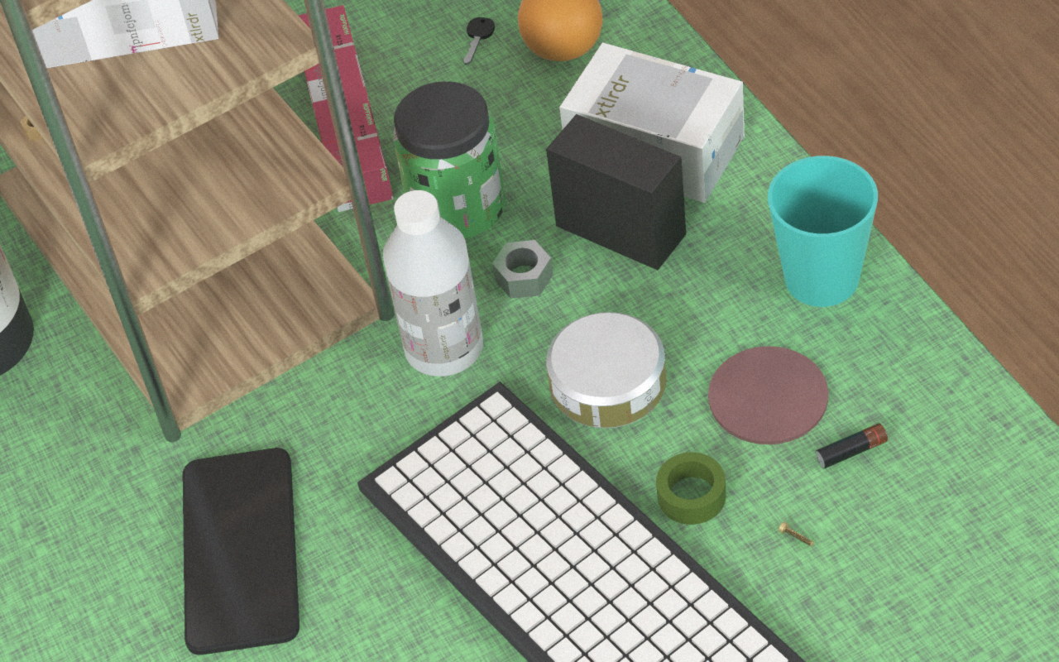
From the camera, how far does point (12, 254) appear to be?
68.82 inches

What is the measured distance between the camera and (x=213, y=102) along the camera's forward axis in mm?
1431

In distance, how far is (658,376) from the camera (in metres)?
1.57

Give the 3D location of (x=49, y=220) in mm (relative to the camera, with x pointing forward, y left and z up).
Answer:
(1747, 378, 87)

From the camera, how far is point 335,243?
5.650 feet

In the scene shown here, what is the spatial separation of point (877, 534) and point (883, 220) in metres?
1.25

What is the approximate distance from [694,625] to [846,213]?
352mm

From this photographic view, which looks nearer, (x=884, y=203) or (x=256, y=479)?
(x=256, y=479)

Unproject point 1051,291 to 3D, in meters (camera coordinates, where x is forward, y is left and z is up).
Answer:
(2.613, -0.615, 0.046)

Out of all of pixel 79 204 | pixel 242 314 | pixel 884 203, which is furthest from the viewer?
pixel 884 203

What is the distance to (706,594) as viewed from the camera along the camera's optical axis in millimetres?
1470

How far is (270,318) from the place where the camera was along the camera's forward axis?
1662 millimetres

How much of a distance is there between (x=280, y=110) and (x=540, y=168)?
0.24 metres

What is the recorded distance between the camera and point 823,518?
151.9 cm

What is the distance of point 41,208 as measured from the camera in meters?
1.76

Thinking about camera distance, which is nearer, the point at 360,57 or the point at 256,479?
the point at 256,479

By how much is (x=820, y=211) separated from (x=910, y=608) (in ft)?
1.06
